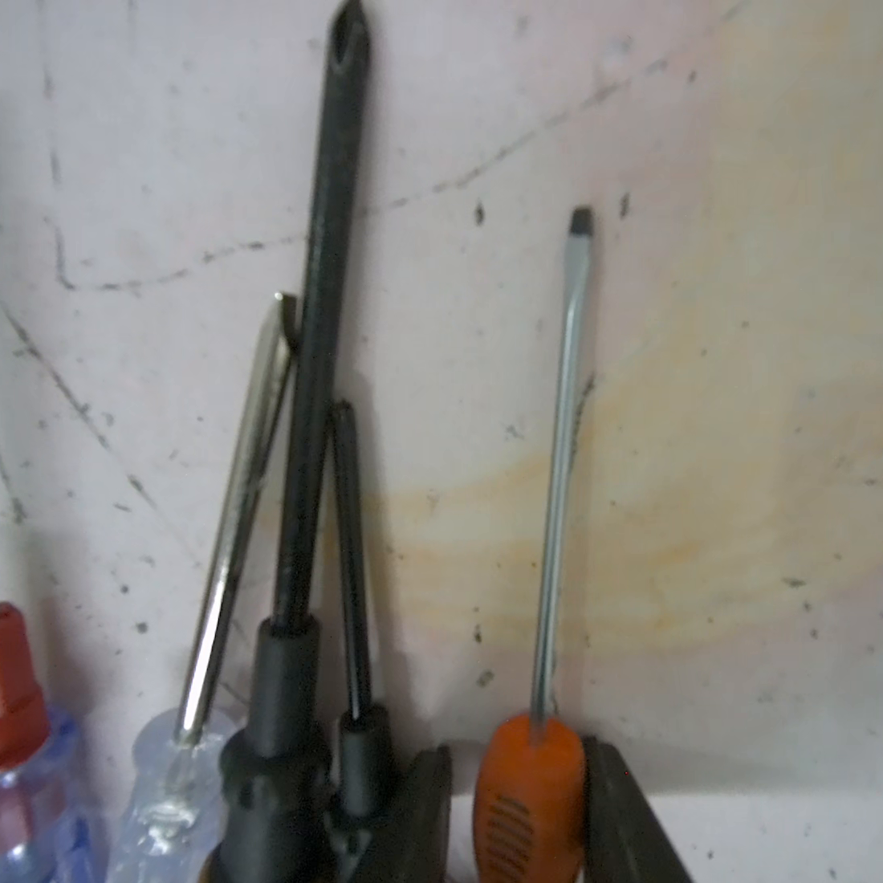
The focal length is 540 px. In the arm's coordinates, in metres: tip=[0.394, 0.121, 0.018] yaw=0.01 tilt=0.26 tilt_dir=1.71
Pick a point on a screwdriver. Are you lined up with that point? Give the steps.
Screwdriver: at (530, 816)
Going straight down, the gripper lands at: (511, 782)
Gap right in the image: about 0.004 m
Gap up in the image: about 0.006 m, after correcting for the viewing angle (in raw pixels, the point is below the landing spot)
Image right, in the arm's axes = (cos(yaw), sin(yaw)) = (cos(0.01), sin(0.01)) = (1.000, 0.010)
Image up, in the arm's axes = (-sin(yaw), cos(yaw)) = (-0.010, 1.000)
Move = gap right * image right + gap up * image up = 0.004 * (1.000, 0.010) + 0.006 * (-0.010, 1.000) = (0.004, 0.006) m
Goal = tip + move = (0.394, 0.121) + (0.004, 0.006) = (0.398, 0.127) m
Length of the move = sqrt(0.004^2 + 0.006^2) = 0.007 m
Lined up (within 0.02 m)? 0.007 < 0.02, so yes
